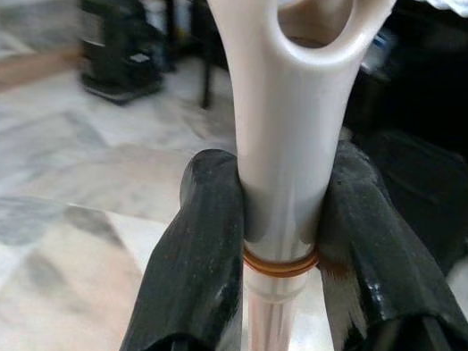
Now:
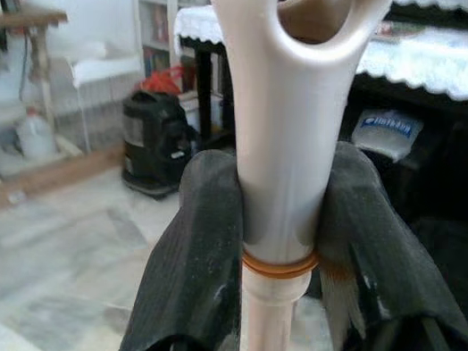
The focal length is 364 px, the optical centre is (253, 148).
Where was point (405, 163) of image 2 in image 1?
[375, 75]
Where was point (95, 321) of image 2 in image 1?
[56, 219]
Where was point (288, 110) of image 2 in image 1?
moved
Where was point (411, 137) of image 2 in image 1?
[385, 50]
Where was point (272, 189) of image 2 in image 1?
moved
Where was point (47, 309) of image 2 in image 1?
[4, 207]
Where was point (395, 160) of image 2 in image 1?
[366, 70]
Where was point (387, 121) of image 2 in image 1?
hidden
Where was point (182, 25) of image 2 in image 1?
out of view
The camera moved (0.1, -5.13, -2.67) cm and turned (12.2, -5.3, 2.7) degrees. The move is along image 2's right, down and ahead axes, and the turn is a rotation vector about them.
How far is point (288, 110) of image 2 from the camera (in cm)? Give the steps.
Match in image 1: it moved, so can't triangulate
Estimated depth ≈ 6.5 cm
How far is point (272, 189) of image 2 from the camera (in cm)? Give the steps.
Match in image 1: it moved, so can't triangulate
Estimated depth ≈ 7.7 cm
